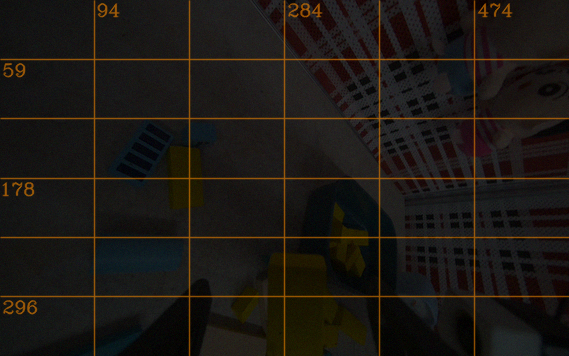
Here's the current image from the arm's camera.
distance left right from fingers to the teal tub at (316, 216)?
4.6cm to the right.
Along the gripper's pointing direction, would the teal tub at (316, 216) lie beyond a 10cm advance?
Yes.
